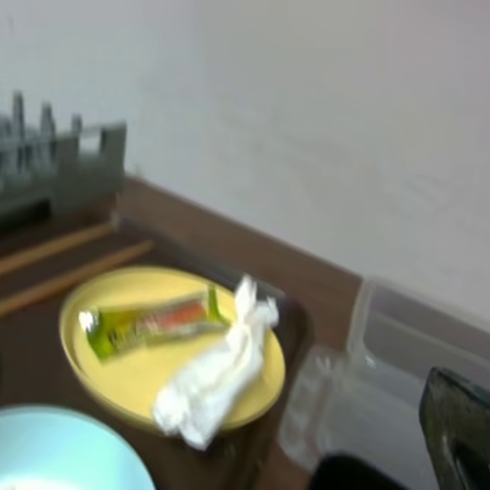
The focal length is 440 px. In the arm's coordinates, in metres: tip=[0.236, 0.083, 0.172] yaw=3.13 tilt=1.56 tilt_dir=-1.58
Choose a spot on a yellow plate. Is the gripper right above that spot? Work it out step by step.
Yellow plate: at (124, 380)
Where the gripper would land: below the picture
Gap right in the picture ≈ -0.022 m
Gap up in the picture ≈ 0.186 m
Picture right, in the arm's axes = (cos(yaw), sin(yaw)) = (cos(3.13), sin(3.13)) = (-1.000, 0.012)
Picture up, in the arm's axes = (-sin(yaw), cos(yaw)) = (-0.012, -1.000)
Move = gap right × picture right + gap up × picture up = -0.022 × (-1.000, 0.012) + 0.186 × (-0.012, -1.000) = (0.020, -0.186) m
New position = tip + move = (0.236, 0.083) + (0.020, -0.186) = (0.256, -0.103) m
Length of the move = √(0.020² + (-0.186)²) = 0.187 m
Lined up (within 0.02 m)? 0.187 ≥ 0.02, so no
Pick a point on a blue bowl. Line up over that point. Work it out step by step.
Blue bowl: at (48, 449)
Where the gripper would land: below the picture
Gap right in the picture ≈ -0.054 m
Gap up in the picture ≈ 0.100 m
Picture right, in the arm's axes = (cos(yaw), sin(yaw)) = (cos(3.13), sin(3.13)) = (-1.000, 0.012)
Picture up, in the arm's axes = (-sin(yaw), cos(yaw)) = (-0.012, -1.000)
Move = gap right × picture right + gap up × picture up = -0.054 × (-1.000, 0.012) + 0.100 × (-0.012, -1.000) = (0.053, -0.101) m
New position = tip + move = (0.236, 0.083) + (0.053, -0.101) = (0.289, -0.018) m
Length of the move = √(0.053² + (-0.101)²) = 0.114 m
Lined up already (within 0.02 m)? 0.114 ≥ 0.02, so no
